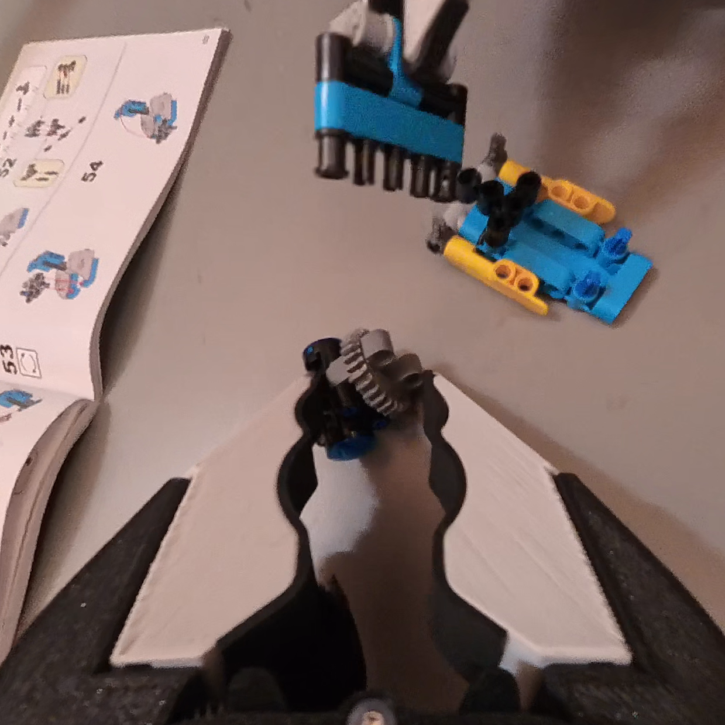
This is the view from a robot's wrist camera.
[INFO] measured depth of the surface at (550, 704): 5.6 centimetres
[INFO] the surface at (721, 533) z-depth: 12.0 centimetres
[INFO] the surface at (395, 4) distance to camera: 11.1 centimetres
[INFO] proximity winner the surface at (320, 401) vs the surface at (105, 383): the surface at (320, 401)
[INFO] the surface at (438, 95) camera range: 11.2 centimetres
